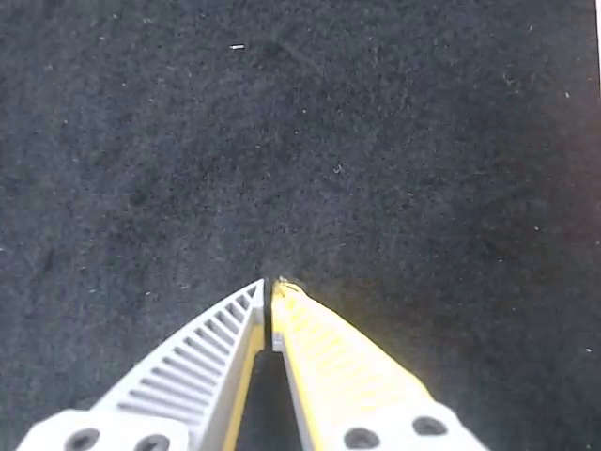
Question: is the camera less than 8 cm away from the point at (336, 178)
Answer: no

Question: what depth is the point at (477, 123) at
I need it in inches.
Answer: 6.0 in

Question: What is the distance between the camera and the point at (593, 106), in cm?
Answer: 15.1 cm

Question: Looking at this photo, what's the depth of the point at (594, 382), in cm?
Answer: 13.0 cm

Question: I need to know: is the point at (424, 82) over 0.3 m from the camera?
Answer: no

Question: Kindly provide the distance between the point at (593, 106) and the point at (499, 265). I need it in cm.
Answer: 6.8 cm

